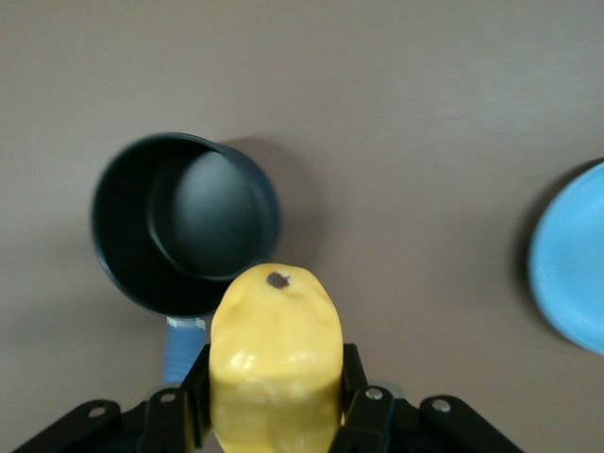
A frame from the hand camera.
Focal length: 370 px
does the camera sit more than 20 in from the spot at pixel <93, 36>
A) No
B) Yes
A
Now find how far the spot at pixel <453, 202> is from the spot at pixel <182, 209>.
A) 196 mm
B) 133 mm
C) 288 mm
C
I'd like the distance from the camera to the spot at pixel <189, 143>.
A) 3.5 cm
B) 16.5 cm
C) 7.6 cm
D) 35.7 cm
D
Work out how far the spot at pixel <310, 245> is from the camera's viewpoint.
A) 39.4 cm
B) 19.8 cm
A
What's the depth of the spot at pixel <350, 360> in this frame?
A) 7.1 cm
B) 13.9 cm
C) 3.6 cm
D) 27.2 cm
B
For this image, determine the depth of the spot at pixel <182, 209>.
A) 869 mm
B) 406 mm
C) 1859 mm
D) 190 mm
B
